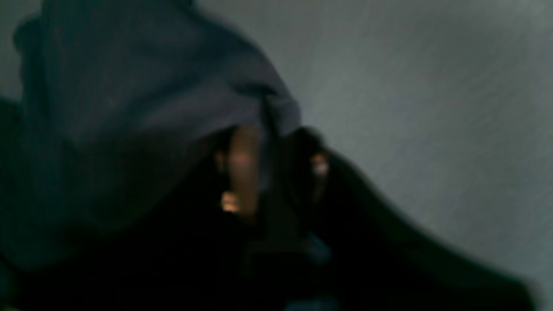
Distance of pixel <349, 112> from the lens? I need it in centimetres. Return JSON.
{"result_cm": 10}
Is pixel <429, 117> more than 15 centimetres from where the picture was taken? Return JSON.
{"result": false}
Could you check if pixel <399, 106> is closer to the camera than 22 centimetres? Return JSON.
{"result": true}
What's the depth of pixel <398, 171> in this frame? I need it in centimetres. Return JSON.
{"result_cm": 10}
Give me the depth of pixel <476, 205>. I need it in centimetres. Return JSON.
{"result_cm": 9}
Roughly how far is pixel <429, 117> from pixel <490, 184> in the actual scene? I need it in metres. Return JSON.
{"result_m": 0.03}
